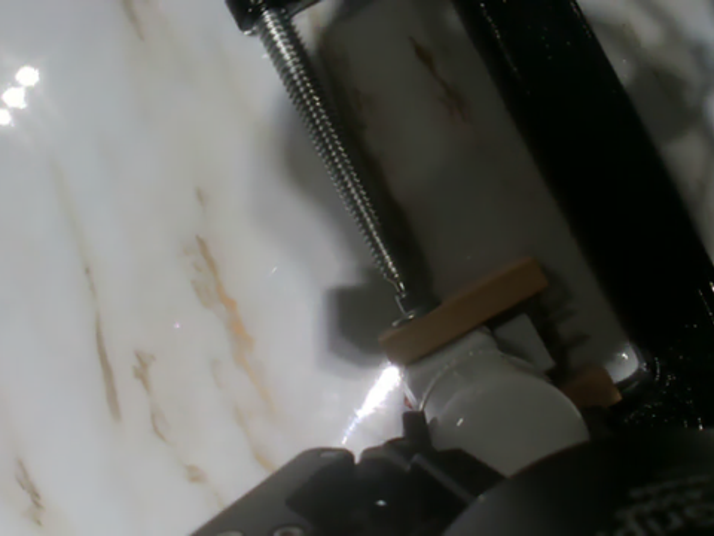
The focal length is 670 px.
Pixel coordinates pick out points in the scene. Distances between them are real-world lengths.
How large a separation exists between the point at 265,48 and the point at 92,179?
9.9 cm

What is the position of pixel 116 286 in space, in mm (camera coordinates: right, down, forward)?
(-110, 9, 316)

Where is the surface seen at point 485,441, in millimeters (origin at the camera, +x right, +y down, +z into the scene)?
(37, 50, 194)

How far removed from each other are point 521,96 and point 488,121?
0.062ft

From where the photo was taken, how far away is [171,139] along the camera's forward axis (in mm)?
314

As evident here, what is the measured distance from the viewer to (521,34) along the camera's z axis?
0.955ft

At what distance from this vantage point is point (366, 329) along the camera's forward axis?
12.17 inches

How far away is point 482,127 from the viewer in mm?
306

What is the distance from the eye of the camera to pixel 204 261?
313 millimetres

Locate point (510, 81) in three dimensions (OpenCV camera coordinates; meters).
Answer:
(0.068, -0.082, 0.295)

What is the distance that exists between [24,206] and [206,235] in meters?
0.084

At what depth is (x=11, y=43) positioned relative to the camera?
31.7 cm

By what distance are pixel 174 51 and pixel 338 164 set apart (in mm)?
94

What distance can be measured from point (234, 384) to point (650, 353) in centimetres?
18.8

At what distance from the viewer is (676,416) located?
28.4cm

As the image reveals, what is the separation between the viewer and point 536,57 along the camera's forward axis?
29.1 cm

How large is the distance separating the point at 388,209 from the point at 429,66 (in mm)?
68

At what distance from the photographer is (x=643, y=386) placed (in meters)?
0.293
